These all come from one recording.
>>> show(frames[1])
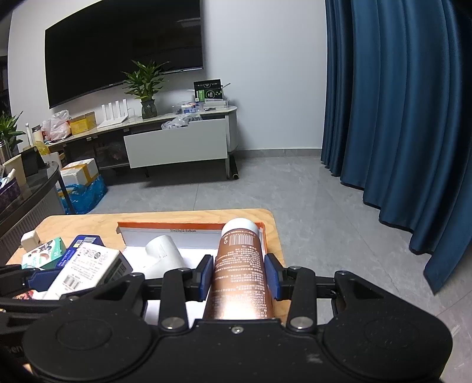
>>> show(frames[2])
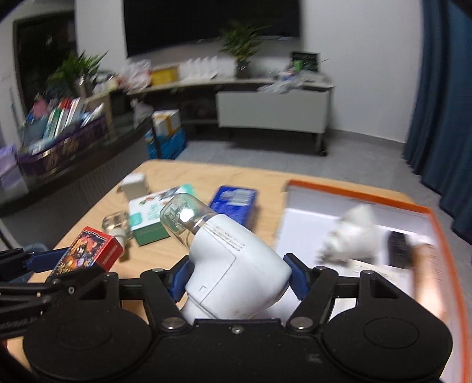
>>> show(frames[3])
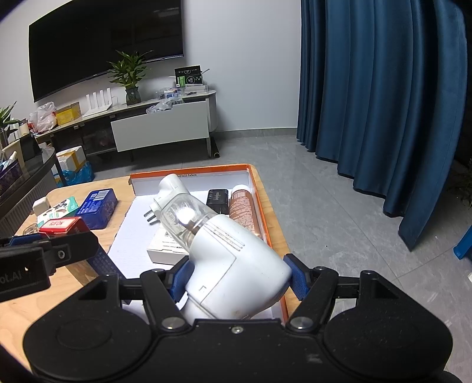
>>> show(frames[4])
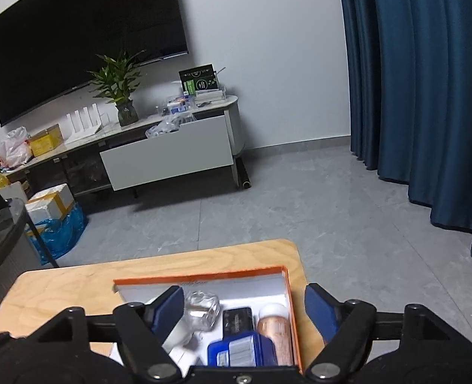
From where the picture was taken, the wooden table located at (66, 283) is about 16.9 in away.
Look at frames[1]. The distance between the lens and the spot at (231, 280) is 4.5 in.
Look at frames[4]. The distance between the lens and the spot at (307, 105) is 65.7 in.
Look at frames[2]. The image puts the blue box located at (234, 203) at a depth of 11.5 in.
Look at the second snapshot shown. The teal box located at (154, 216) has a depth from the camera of 11.0 in.
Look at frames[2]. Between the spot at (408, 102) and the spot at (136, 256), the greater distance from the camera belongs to the spot at (408, 102).
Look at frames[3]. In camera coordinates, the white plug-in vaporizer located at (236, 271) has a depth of 4.0 in.
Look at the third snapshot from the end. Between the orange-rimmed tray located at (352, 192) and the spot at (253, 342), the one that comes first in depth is the spot at (253, 342).
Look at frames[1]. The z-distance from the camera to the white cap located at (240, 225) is 6.5 in.
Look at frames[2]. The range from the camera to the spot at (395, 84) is 44.4 in.
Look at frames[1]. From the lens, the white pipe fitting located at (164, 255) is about 9.8 in away.
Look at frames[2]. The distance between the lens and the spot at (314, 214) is 12.3 in.
